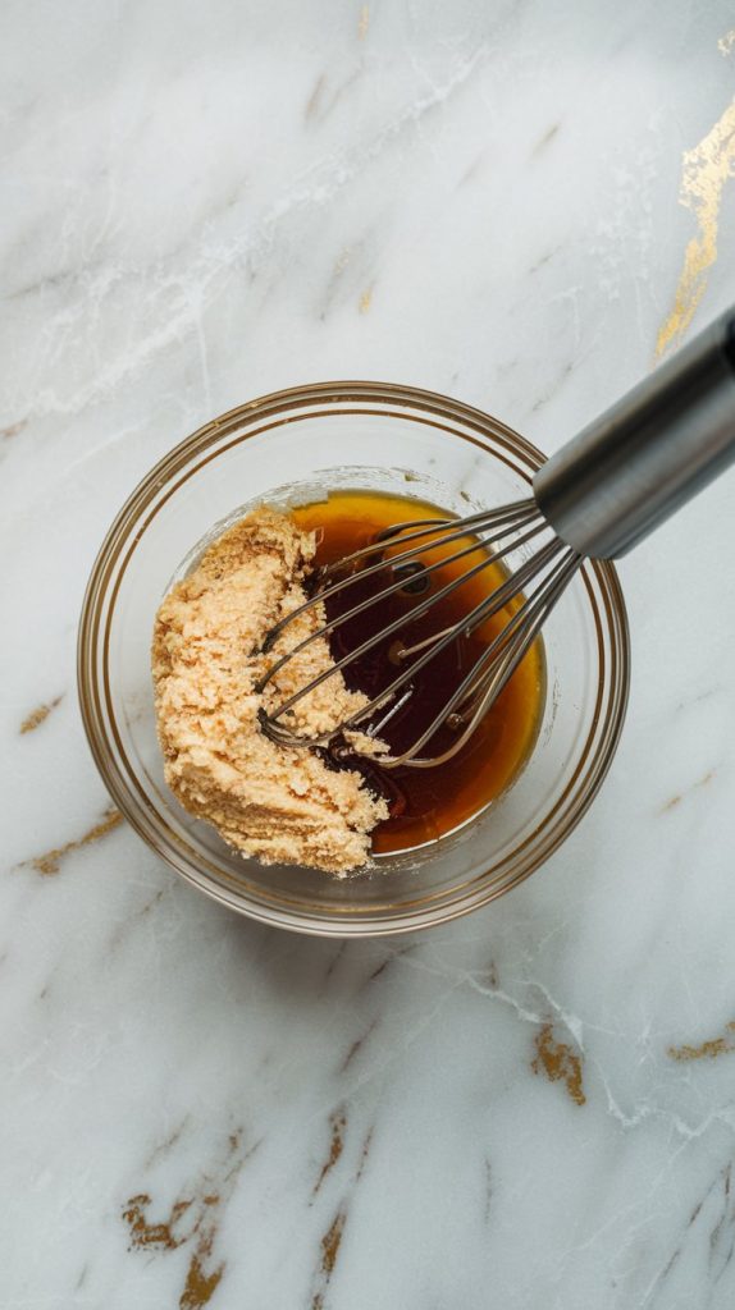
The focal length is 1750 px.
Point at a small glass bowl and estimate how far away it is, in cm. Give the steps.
Location: (306, 473)
Opposite edges: (213, 422), (492, 897)
Size in pixels = sqrt((492 - 213)^2 + (897 - 422)^2) = 551 px
True size: about 17.2 cm
Depth = focal length * true size / size in pixels = 1750 * 17.2 / 551 = 54.6 cm
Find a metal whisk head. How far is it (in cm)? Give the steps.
Location: (418, 655)
Opposite edges: (279, 742), (549, 530)
Size in pixels = sqrt((549 - 279)^2 + (742 - 530)^2) = 343 px
True size: about 10.1 cm
Depth = focal length * true size / size in pixels = 1750 * 10.1 / 343 = 51.5 cm
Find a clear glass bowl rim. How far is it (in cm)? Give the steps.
Location: (136, 514)
Opposite edges: (153, 468), (561, 841)
Size in pixels = sqrt((561 - 153)^2 + (841 - 468)^2) = 553 px
True size: about 16.8 cm
Depth = focal length * true size / size in pixels = 1750 * 16.8 / 553 = 53.2 cm
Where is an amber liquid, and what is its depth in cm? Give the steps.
Location: (436, 683)
Opposite edges: (370, 491), (469, 819)
Size in pixels = sqrt((469 - 370)^2 + (819 - 491)^2) = 343 px
True size: about 10.7 cm
Depth = focal length * true size / size in pixels = 1750 * 10.7 / 343 = 54.6 cm
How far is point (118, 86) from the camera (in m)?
0.571
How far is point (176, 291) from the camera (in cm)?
56.8
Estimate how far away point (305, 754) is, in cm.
52.8
